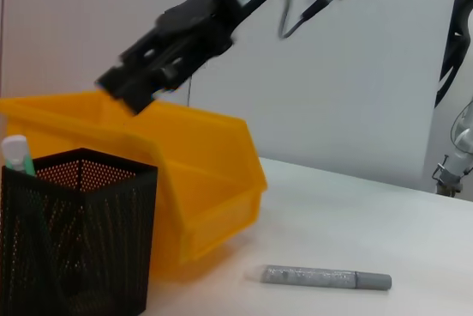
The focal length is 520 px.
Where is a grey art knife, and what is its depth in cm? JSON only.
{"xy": [326, 278], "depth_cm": 45.4}
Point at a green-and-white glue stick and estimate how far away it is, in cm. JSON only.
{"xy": [17, 153], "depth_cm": 33.8}
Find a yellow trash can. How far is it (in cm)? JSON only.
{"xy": [206, 179], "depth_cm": 53.4}
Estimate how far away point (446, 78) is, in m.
2.21
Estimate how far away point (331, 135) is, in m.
0.84
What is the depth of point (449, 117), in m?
2.42
